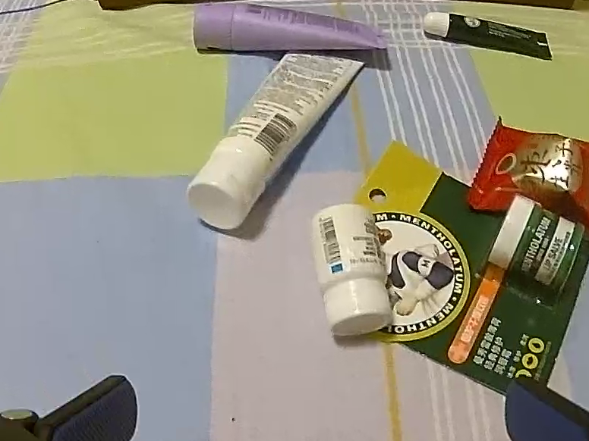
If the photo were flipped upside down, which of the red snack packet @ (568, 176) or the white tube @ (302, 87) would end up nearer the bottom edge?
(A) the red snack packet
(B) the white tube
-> (B) the white tube
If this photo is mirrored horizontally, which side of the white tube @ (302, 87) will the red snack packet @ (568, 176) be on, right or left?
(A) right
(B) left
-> (B) left
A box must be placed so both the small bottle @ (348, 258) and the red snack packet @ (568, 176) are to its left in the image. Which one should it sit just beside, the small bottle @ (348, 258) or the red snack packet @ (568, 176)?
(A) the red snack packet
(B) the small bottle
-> (A) the red snack packet
